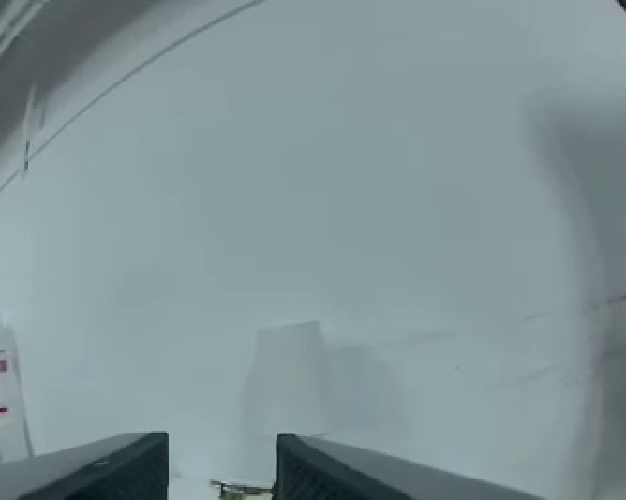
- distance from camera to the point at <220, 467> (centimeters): 55.5
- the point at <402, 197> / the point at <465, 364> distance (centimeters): 36.6
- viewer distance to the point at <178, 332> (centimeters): 65.9
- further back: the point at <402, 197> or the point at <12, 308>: point at <12, 308>
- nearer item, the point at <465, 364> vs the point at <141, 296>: point at <465, 364>
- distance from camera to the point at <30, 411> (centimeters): 70.5
